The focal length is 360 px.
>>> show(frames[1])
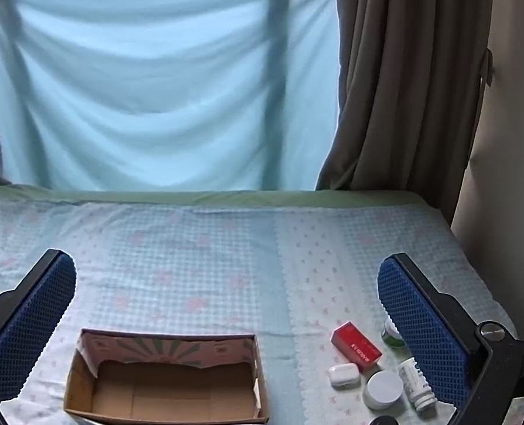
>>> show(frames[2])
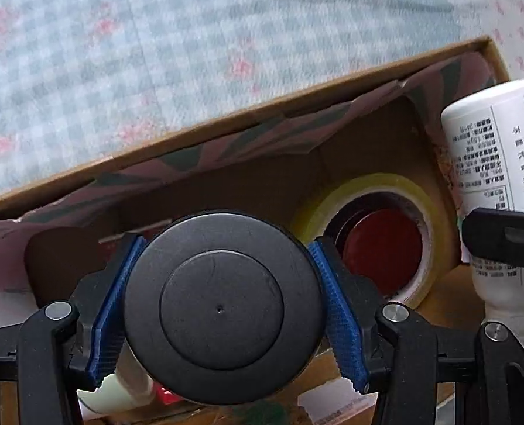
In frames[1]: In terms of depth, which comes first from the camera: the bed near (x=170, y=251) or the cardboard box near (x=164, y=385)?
The cardboard box
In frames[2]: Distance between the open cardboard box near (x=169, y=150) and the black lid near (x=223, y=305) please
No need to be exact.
7 cm
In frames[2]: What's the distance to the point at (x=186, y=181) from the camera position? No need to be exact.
21 cm
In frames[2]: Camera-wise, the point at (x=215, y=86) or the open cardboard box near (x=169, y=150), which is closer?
The open cardboard box near (x=169, y=150)
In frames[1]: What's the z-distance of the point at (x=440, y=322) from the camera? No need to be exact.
8 cm
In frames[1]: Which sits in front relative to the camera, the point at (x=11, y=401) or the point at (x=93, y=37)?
The point at (x=11, y=401)
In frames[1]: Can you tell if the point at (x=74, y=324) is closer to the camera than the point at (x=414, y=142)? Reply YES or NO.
YES
